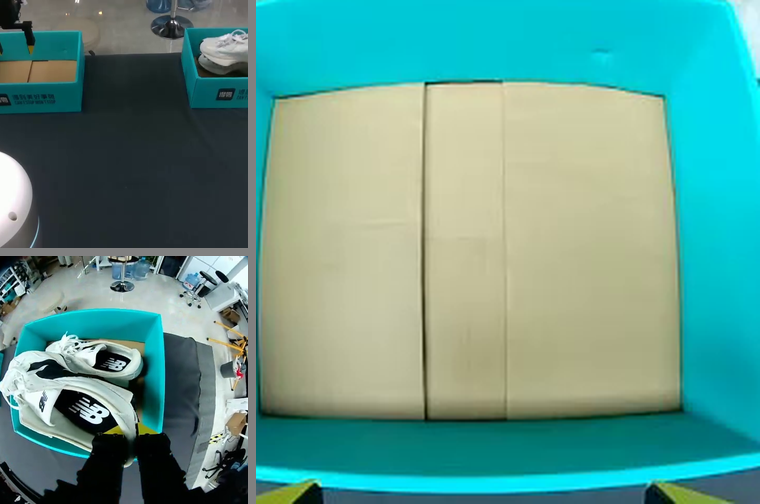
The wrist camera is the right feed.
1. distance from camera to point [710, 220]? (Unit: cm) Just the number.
30.3
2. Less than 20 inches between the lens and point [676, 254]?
yes
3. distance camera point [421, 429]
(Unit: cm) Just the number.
29.8
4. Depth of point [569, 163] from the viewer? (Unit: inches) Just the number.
14.3
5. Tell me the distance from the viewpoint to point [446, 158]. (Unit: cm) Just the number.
35.8
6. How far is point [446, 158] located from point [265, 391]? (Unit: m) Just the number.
0.245
